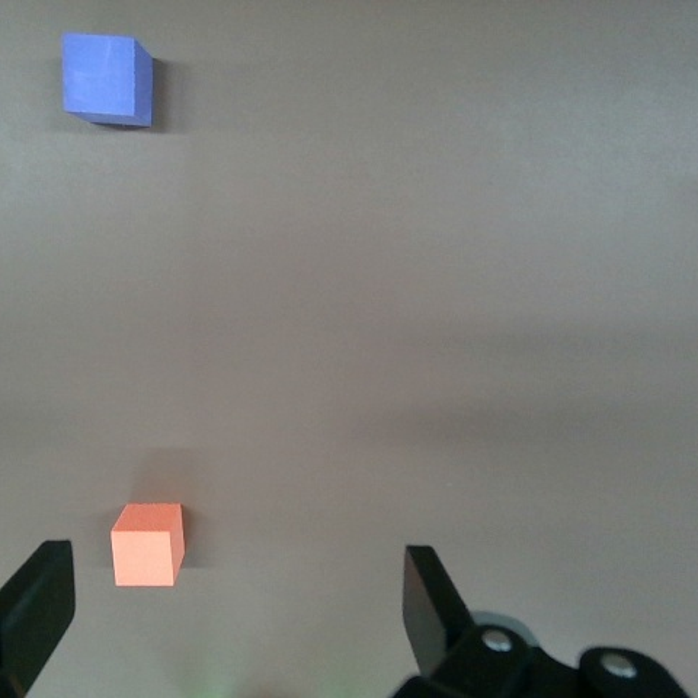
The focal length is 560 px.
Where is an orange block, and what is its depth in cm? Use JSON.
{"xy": [147, 546], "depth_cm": 56.5}
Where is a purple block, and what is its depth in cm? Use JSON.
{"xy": [109, 77], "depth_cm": 45.8}
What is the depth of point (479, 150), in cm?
52.3
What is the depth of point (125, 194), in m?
0.535
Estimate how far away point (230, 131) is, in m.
0.521
